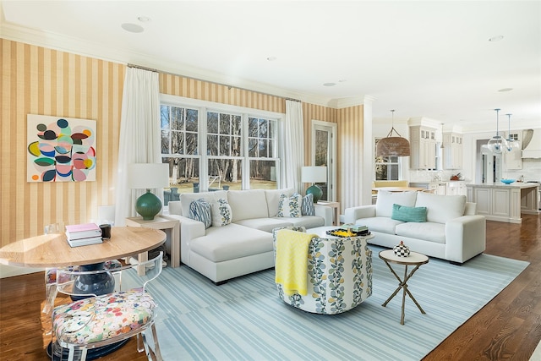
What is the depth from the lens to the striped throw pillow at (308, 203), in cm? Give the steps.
Edge pixels: (306, 194), (308, 216)
Physical span across the line of sight: about 37.2 cm
Span in pixels = sqrt((308 - 306)^2 + (216 - 194)^2) = 22 px
Focal length: about 320 px
Distance from the camera = focal length * physical span / span in pixels = 320 * 37.2 / 22 = 541.1 cm
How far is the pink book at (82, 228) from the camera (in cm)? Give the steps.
Edge pixels: (65, 228), (98, 226)
Physical span across the line of sight: about 24.7 cm
Span in pixels = sqrt((98 - 65)^2 + (228 - 226)^2) = 33 px
Distance from the camera = focal length * physical span / span in pixels = 320 * 24.7 / 33 = 239.5 cm
